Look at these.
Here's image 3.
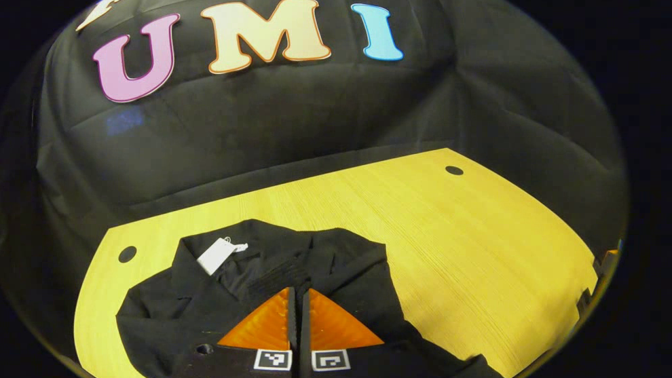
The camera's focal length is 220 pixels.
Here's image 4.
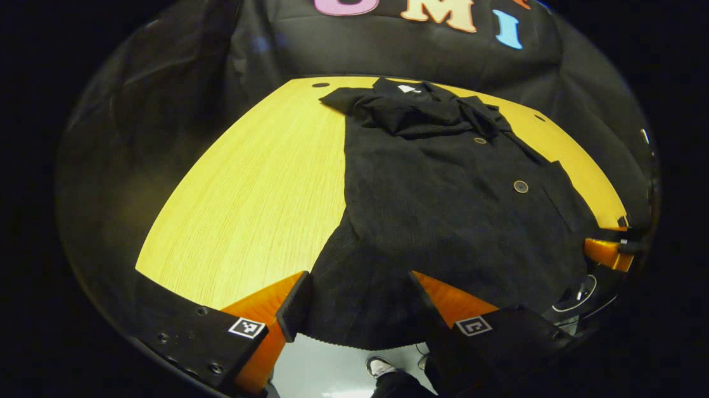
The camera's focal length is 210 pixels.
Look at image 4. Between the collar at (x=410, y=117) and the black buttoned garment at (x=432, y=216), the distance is 0.174 m.
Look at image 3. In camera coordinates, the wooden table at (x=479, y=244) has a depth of 0.297 m.
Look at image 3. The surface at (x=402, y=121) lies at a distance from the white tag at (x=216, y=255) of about 0.729 m.
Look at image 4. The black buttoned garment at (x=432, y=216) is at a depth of 0.171 m.
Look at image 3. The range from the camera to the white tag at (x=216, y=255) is 0.284 m.
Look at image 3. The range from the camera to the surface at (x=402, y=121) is 0.721 m.
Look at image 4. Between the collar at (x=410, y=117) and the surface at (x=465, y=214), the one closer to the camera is the surface at (x=465, y=214).
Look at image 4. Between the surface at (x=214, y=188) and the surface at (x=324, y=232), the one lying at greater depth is the surface at (x=214, y=188).
